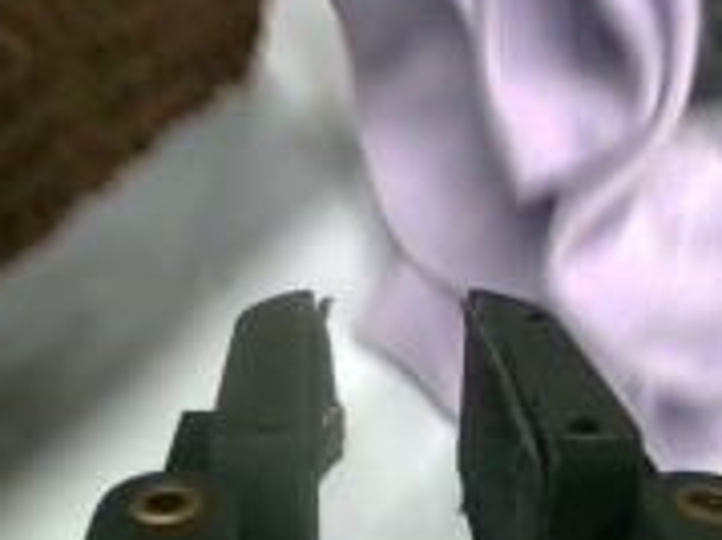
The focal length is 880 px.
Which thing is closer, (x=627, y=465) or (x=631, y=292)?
(x=627, y=465)

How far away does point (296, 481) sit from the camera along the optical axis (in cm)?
7.0

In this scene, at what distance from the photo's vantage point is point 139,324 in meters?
0.148

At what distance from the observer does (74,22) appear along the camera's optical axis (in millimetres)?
114

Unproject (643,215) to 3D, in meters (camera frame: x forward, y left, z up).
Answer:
(0.121, -0.038, 0.007)

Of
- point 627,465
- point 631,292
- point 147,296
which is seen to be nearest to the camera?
point 627,465

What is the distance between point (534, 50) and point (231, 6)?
51 millimetres

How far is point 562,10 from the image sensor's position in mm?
125

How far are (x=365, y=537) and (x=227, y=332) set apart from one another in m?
0.042

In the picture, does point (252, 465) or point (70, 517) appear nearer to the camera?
point (252, 465)

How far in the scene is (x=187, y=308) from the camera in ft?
0.496

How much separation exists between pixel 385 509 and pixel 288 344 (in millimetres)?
69

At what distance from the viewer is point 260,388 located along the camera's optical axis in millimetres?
79

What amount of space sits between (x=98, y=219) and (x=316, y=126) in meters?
0.045

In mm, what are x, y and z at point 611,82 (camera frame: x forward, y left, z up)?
(124, -34, 26)

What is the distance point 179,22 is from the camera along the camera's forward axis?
5.27 inches

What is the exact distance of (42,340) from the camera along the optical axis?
14.4 centimetres

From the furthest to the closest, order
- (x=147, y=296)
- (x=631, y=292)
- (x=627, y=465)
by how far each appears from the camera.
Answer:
(x=147, y=296), (x=631, y=292), (x=627, y=465)

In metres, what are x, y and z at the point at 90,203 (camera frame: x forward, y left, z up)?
(0.153, 0.048, 0.012)

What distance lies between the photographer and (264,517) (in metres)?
0.070

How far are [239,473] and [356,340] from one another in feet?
0.282
